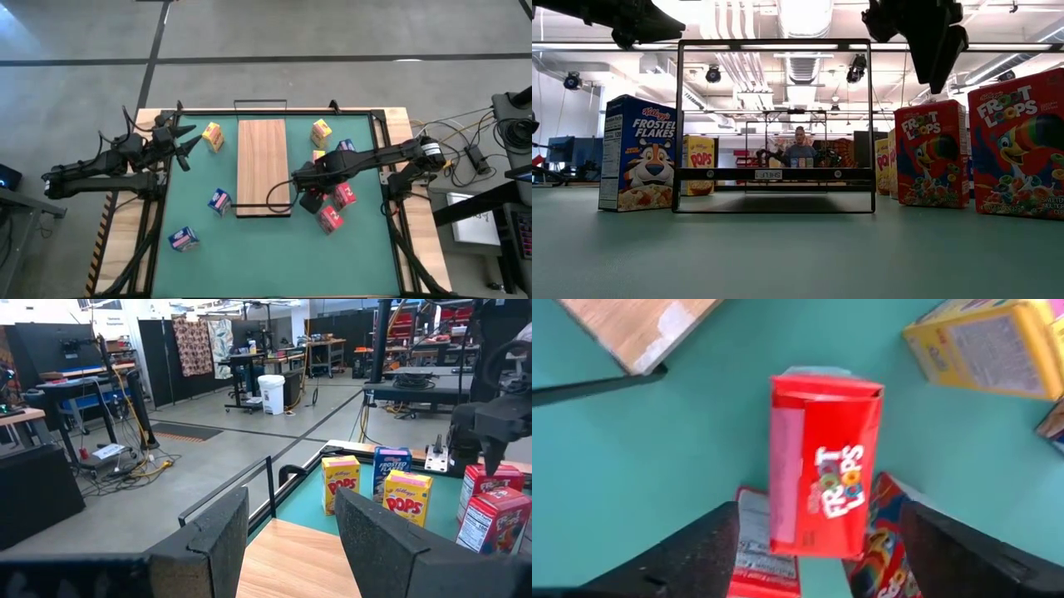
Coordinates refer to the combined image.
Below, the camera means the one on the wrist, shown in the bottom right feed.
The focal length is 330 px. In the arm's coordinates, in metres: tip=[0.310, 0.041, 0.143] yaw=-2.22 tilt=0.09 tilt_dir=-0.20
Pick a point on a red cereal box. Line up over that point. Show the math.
Red cereal box: at (824, 462)
Where the gripper would land: (825, 489)
Gap right in the picture ≈ -0.001 m
Gap up in the picture ≈ 0.011 m
Picture right, in the arm's axes = (cos(yaw), sin(yaw)) = (cos(-2.22), sin(-2.22)) = (-0.605, -0.797)
Picture up, in the arm's axes = (-sin(yaw), cos(yaw)) = (0.797, -0.605)
Move = gap right × picture right + gap up × picture up = -0.001 × (-0.605, -0.797) + 0.011 × (0.797, -0.605) = (0.009, -0.006) m
Goal = tip + move = (0.310, 0.041) + (0.009, -0.006) = (0.319, 0.035) m
Distance to move = √(0.009² + (-0.006)²) = 0.011 m
Lined up before moving (within 0.02 m)? 0.011 < 0.02, so yes
